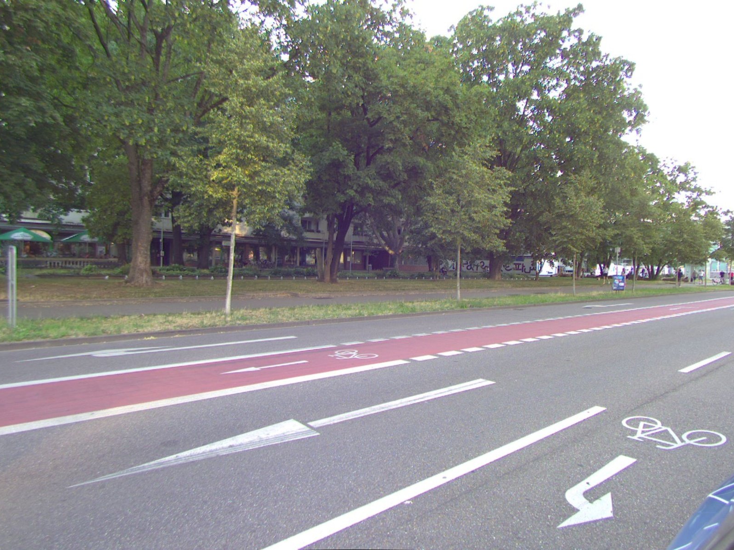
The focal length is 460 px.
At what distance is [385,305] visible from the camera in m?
16.2

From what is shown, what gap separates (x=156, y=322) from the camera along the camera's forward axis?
1071cm

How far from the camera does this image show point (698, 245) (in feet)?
123

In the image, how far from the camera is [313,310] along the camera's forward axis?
1475cm

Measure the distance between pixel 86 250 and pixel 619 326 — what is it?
40.7m

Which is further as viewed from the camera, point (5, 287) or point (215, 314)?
point (5, 287)

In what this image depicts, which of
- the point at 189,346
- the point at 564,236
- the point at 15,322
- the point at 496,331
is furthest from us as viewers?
the point at 564,236

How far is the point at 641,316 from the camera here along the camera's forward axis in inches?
597

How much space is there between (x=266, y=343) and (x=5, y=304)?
8.84 metres

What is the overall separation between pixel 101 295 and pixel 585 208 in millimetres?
24159

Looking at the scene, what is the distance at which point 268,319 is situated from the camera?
39.0ft

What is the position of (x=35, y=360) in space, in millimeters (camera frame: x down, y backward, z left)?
(1292, -7083, 5219)

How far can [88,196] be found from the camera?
17988 millimetres

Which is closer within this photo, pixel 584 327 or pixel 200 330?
pixel 200 330

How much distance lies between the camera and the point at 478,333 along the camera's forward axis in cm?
1057

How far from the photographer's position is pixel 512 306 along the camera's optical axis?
18.8m

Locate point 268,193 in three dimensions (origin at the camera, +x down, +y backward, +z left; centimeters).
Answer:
(-214, -1224, 266)

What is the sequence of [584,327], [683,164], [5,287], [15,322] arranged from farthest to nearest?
[683,164]
[5,287]
[584,327]
[15,322]

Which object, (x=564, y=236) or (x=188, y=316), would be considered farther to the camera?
(x=564, y=236)

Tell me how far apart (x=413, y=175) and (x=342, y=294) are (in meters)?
5.83

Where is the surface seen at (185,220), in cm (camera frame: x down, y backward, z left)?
(-145, -1241, 500)

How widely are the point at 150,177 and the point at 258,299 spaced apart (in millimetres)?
7255

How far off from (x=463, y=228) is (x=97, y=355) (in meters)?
14.2
